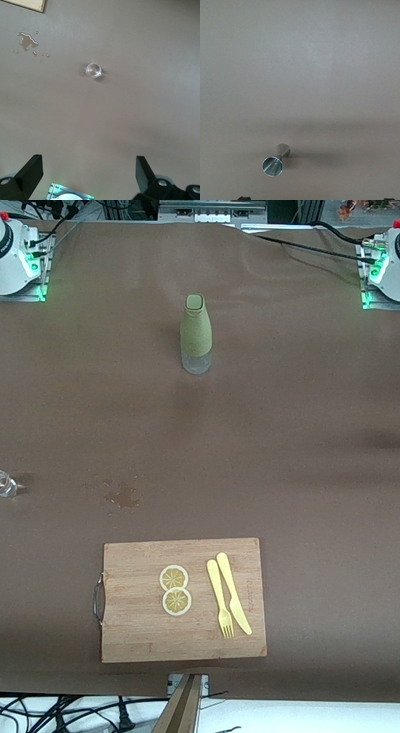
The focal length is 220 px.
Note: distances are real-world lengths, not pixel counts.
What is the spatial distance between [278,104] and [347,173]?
0.276 m

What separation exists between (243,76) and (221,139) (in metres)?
0.187

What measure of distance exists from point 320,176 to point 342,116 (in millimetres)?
187

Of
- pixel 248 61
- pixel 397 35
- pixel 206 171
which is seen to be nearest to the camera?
pixel 397 35

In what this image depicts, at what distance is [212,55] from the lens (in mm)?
625

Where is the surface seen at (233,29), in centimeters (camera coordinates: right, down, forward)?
(-16.6, -17.8, 61.0)

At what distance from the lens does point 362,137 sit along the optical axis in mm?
601

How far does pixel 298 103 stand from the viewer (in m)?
0.612

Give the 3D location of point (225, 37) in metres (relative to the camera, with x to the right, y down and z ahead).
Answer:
(-0.186, -0.157, 0.615)

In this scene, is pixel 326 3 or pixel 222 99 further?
pixel 222 99

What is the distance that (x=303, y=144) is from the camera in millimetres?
624

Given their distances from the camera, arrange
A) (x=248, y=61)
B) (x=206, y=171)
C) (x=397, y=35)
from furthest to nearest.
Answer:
(x=206, y=171) > (x=248, y=61) > (x=397, y=35)

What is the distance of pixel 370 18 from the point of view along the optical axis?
1.851 ft

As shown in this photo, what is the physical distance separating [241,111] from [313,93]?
0.659 ft

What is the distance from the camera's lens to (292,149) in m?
0.630

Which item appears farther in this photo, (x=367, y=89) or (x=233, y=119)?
(x=233, y=119)

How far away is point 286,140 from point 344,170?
0.188 meters

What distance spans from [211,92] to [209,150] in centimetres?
16.4

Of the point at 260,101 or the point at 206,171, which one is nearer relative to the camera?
the point at 260,101

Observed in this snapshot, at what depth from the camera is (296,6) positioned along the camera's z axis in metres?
0.584

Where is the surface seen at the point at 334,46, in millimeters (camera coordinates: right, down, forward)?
(90, -138, 583)

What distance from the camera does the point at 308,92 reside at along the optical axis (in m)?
0.606

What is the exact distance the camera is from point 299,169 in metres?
0.634
